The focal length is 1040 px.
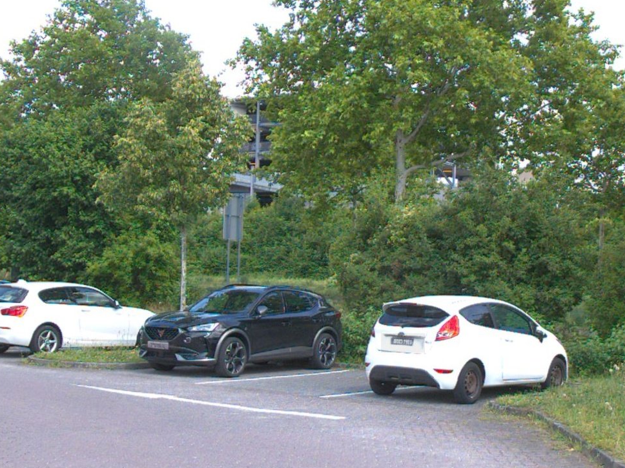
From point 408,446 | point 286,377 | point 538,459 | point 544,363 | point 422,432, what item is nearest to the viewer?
point 538,459

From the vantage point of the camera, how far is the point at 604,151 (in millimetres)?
50628

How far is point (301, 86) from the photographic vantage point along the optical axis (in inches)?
1595

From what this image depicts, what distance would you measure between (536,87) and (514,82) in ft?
18.8

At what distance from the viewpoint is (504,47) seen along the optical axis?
33074 mm

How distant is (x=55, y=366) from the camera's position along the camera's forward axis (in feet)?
60.1

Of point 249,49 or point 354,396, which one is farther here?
point 249,49

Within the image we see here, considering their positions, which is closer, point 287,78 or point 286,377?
point 286,377

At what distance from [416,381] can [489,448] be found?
480 centimetres

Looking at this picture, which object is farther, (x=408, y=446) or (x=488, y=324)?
(x=488, y=324)

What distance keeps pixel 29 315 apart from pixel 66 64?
22660 millimetres

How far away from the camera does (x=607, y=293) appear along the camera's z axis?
22923 mm

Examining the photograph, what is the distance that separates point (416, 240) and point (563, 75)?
43.0 feet

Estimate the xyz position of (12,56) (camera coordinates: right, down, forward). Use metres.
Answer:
(-12.65, -7.13, 44.38)

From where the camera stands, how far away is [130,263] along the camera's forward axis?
31.5m

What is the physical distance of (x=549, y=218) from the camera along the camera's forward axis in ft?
77.2

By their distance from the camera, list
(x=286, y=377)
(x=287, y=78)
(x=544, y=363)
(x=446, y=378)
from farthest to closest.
1. (x=287, y=78)
2. (x=286, y=377)
3. (x=544, y=363)
4. (x=446, y=378)

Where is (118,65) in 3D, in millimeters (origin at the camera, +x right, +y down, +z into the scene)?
(-7817, -6471, 42410)

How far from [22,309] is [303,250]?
56.9 m

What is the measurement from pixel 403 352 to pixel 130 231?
19.1 m

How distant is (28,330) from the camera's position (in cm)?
1999

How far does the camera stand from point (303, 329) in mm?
19148

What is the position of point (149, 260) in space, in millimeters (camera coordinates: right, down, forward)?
(-4997, 762, 31959)
